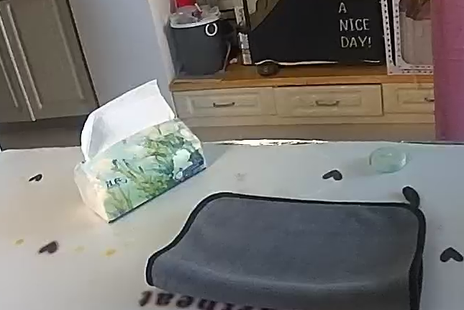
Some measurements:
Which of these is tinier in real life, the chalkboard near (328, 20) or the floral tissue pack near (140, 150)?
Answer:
The floral tissue pack.
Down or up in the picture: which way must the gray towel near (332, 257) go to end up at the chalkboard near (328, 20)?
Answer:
Up.
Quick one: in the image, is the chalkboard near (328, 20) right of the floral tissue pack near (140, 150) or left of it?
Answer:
Right.
